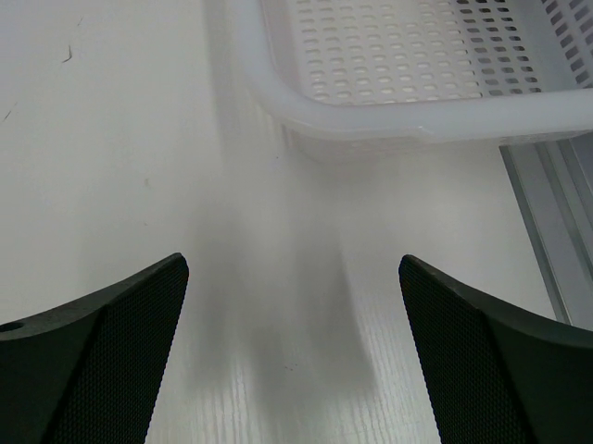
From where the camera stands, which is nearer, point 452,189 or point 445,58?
point 452,189

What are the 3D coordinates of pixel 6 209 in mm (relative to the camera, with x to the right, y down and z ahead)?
(-180, -7, 222)

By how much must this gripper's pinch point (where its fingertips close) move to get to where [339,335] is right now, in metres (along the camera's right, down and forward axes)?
(0.026, 0.046, 0.055)

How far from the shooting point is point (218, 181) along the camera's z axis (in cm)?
23.1

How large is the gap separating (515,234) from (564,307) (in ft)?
0.164

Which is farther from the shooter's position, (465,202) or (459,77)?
(459,77)

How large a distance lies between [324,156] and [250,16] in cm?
10.2

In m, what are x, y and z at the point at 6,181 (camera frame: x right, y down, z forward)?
(-0.185, -0.025, 0.227)

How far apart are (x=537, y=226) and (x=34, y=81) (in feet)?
1.155

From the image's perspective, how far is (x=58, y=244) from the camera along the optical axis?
0.216 metres

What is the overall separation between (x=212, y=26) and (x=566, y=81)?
10.13 inches

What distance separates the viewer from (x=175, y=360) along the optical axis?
0.198 meters

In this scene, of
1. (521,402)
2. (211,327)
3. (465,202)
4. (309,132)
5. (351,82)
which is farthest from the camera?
(351,82)

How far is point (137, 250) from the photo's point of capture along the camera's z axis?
0.216 m

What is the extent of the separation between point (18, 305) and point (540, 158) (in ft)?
1.113

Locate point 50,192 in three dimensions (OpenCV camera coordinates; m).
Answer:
(-0.155, -0.018, 0.226)

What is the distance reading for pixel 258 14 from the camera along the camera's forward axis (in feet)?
0.455

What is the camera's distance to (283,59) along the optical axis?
25.9 cm

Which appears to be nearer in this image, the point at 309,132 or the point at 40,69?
the point at 309,132

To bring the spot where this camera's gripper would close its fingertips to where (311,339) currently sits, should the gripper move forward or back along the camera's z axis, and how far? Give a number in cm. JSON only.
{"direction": "forward", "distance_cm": 5.4}

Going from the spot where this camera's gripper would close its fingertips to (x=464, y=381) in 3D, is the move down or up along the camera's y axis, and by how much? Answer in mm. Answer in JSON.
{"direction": "down", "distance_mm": 25}

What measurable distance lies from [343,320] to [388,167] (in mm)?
102

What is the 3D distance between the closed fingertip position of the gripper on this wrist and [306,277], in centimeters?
6.7

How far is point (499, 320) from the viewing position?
0.273 feet

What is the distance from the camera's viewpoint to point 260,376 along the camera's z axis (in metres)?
0.197

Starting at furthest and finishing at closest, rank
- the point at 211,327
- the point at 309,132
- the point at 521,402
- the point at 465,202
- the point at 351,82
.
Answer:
the point at 351,82 > the point at 465,202 > the point at 211,327 > the point at 309,132 > the point at 521,402

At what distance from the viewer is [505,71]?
0.261 metres
